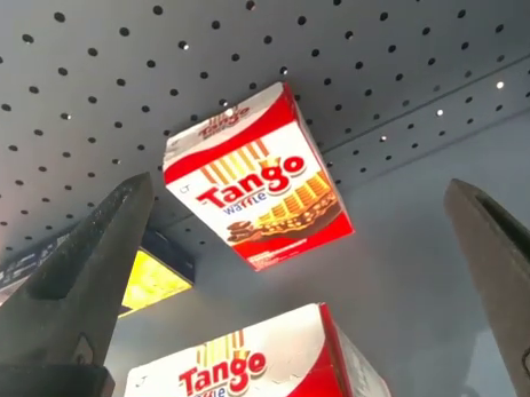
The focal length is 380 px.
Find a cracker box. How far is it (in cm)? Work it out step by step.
Position in the image: (247, 177)
Edges: (194, 213), (320, 155)
Size in pixels = √((320 − 194)² + (213 − 155)²) = 139 px
Actual size ≈ 10.0 cm
Depth = focal length × actual size ÷ size in pixels = 380 × 10.0 ÷ 139 = 27.3 cm
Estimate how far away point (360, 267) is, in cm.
30.7
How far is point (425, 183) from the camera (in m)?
0.33
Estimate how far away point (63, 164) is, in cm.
29.3
